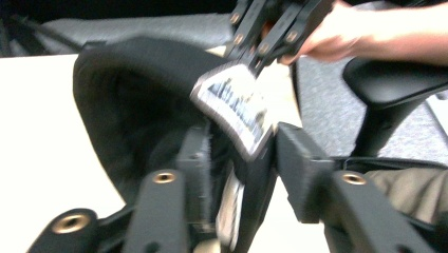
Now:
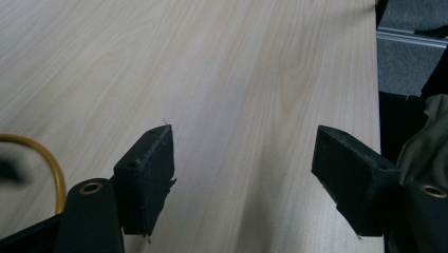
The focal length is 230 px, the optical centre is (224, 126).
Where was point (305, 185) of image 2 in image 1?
out of view
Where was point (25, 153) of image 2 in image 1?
out of view
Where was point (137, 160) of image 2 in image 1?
on the gripper
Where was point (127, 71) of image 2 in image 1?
out of view
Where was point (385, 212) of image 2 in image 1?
on the gripper
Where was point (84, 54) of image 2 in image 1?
out of view
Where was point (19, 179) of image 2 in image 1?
out of view
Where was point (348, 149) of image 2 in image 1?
on the gripper
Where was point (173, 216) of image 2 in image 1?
out of view
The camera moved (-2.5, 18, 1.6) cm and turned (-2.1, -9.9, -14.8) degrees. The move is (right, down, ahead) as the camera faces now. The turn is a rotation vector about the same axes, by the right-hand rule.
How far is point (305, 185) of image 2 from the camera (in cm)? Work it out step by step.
Match in image 1: out of view, so can't triangulate
Estimated depth ~ 15.3 cm
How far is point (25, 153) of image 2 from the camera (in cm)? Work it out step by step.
Match in image 1: out of view, so can't triangulate
Estimated depth ~ 17.8 cm
